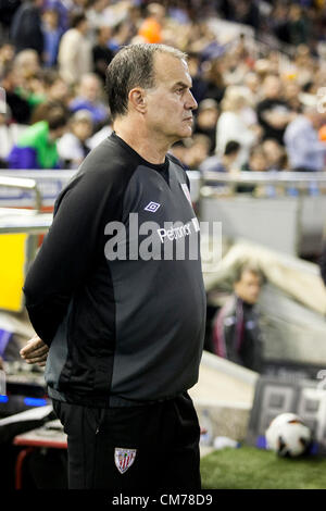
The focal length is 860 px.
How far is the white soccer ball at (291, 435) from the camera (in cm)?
527.7
